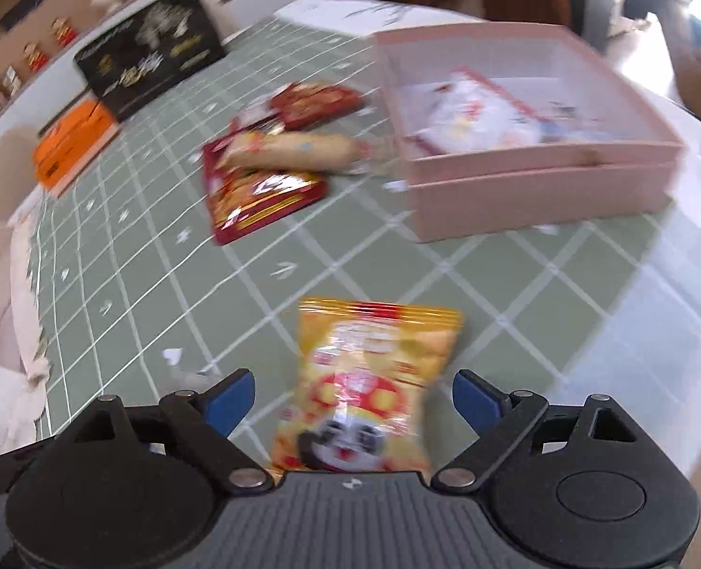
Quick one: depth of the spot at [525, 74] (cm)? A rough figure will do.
29 centimeters.

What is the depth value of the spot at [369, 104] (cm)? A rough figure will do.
31 centimeters.

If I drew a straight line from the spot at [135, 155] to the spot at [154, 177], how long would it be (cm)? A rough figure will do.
9 centimeters.

